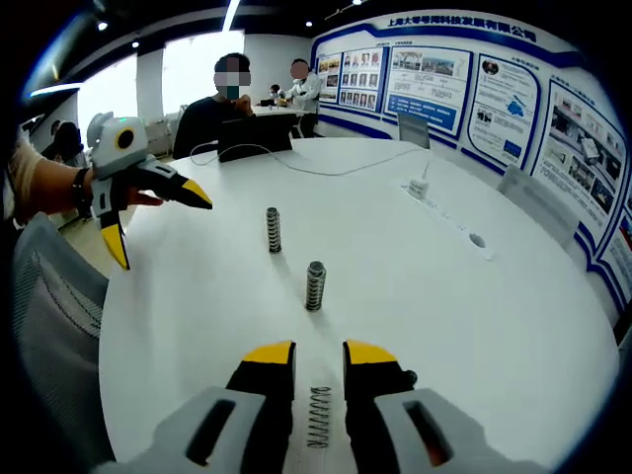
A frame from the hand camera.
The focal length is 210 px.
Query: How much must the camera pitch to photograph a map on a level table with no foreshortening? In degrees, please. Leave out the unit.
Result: 51
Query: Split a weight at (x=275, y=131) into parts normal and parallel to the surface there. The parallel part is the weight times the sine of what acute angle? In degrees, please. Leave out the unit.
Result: 69
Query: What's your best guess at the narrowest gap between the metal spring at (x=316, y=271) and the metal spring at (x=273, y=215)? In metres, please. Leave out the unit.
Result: 0.081
